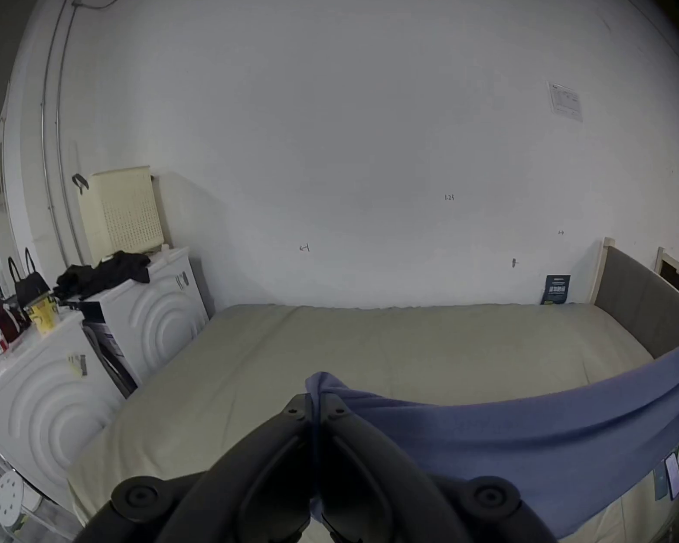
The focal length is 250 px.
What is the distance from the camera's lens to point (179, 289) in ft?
3.338

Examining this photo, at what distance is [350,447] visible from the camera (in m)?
0.066

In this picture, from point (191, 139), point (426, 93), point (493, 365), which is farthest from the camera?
point (191, 139)

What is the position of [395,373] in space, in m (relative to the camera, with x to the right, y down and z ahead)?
(0.174, 0.304, 0.692)

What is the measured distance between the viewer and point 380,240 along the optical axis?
41.51 inches

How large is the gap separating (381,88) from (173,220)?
1259mm

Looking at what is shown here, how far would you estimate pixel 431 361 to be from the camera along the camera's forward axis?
722 millimetres

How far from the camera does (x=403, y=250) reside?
105.2 cm

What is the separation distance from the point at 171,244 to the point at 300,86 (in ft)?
3.678

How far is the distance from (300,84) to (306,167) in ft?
1.237

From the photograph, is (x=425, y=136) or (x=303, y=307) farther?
(x=303, y=307)

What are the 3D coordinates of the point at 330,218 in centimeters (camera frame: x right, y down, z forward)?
(-3.8, -23.2, 105.4)

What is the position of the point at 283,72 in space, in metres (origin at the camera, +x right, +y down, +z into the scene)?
(-0.213, -0.874, 0.831)

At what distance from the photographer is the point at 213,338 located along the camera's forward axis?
911mm

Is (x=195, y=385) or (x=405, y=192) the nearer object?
(x=195, y=385)

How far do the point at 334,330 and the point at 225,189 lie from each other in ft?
2.743

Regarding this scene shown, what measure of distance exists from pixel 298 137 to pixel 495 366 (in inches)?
44.38

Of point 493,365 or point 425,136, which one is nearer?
point 493,365

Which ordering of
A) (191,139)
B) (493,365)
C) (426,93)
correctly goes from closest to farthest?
(493,365) < (426,93) < (191,139)

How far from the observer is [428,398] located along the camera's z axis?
0.587 meters

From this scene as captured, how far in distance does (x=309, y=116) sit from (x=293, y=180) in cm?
28.6

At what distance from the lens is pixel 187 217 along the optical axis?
116.2 cm

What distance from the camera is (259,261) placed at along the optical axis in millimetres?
1192
